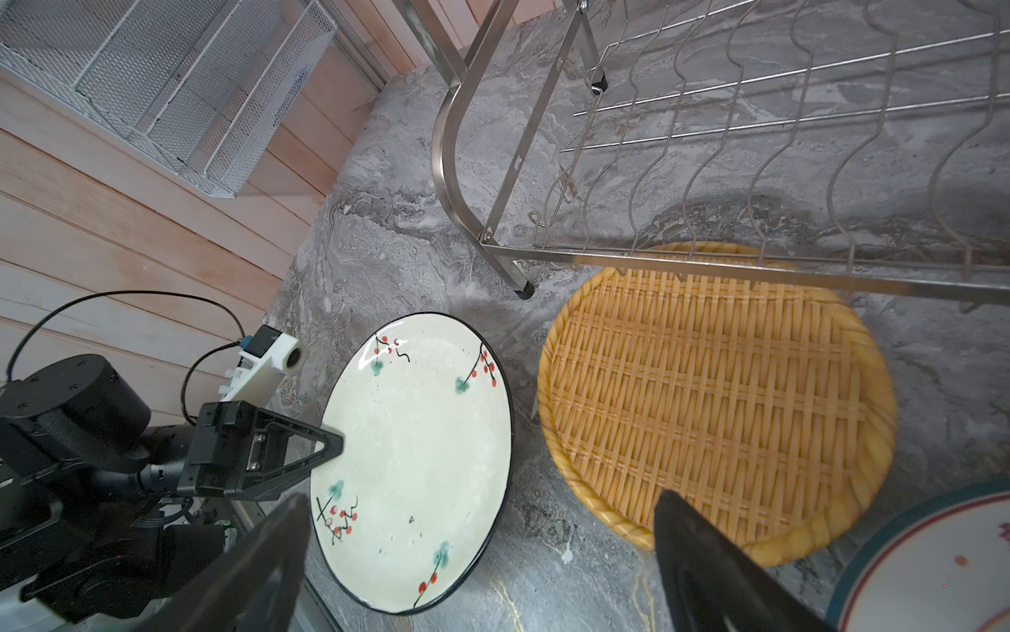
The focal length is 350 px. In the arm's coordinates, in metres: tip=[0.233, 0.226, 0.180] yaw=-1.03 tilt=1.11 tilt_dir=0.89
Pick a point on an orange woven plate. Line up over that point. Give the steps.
Orange woven plate: at (717, 389)
Where the gripper would land: (619, 522)
Error right in the picture: about 0.065 m
Error up in the picture: about 0.062 m
Picture right, in the arm's axes = (cos(yaw), sin(yaw)) = (cos(-1.03), sin(-1.03)) = (0.515, -0.857)
Picture up, in the arm's axes = (-sin(yaw), cos(yaw)) = (0.857, 0.515)
Move = error right * picture right + error up * picture up = 0.065 * (0.515, -0.857) + 0.062 * (0.857, 0.515) = (0.087, -0.024) m
New position = tip + move = (0.233, 0.226) + (0.087, -0.024) = (0.320, 0.202) m
Distance to move = sqrt(0.087^2 + (-0.024)^2) = 0.090 m
Already lined up (within 0.02 m)? 0.090 >= 0.02, so no
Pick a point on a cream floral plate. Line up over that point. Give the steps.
Cream floral plate: at (408, 496)
Where the gripper would land: (619, 522)
Error right in the picture: about -0.162 m
Error up in the picture: about 0.019 m
Picture right, in the arm's axes = (cos(yaw), sin(yaw)) = (cos(-1.03), sin(-1.03)) = (0.515, -0.857)
Picture up, in the arm's axes = (-sin(yaw), cos(yaw)) = (0.857, 0.515)
Move = error right * picture right + error up * picture up = -0.162 * (0.515, -0.857) + 0.019 * (0.857, 0.515) = (-0.067, 0.149) m
New position = tip + move = (0.233, 0.226) + (-0.067, 0.149) = (0.166, 0.375) m
Distance to move = sqrt((-0.067)^2 + 0.149^2) = 0.163 m
Already lined up (within 0.02 m)? 0.163 >= 0.02, so no
